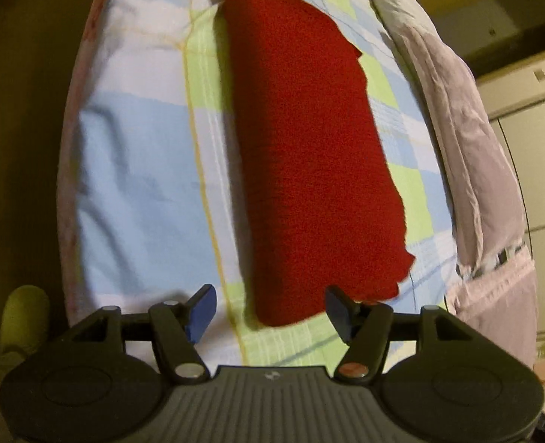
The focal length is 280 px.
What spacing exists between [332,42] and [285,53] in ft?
0.502

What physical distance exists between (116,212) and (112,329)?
104mm

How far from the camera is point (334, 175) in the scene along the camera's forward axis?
256 millimetres

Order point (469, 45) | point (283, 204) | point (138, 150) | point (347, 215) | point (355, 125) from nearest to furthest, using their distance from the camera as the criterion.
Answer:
point (138, 150) → point (283, 204) → point (347, 215) → point (355, 125) → point (469, 45)

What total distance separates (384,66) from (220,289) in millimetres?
666

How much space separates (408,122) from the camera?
574 mm

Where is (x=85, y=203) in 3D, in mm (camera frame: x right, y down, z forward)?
(-118, -12, 149)

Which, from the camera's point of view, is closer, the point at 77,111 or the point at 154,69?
the point at 77,111

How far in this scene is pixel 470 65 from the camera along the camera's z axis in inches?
87.47

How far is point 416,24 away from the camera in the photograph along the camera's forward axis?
0.696 m

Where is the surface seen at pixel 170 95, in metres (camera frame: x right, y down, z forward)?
(-0.081, -0.100, 0.195)

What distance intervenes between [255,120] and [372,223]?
0.537ft

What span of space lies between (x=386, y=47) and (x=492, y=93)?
4.723 ft

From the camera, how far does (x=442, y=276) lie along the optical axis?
0.515 metres

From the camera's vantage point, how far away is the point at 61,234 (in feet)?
0.496

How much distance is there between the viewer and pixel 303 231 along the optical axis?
0.698 feet

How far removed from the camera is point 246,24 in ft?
0.746

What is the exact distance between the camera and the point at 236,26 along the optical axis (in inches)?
8.99

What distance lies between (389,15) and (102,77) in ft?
3.272

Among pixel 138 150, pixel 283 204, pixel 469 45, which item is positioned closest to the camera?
pixel 138 150

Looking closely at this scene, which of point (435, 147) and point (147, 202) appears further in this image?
point (435, 147)

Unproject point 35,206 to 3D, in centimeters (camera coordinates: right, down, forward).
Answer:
(-62.6, -4.4, 54.4)

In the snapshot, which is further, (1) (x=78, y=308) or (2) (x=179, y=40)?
(2) (x=179, y=40)
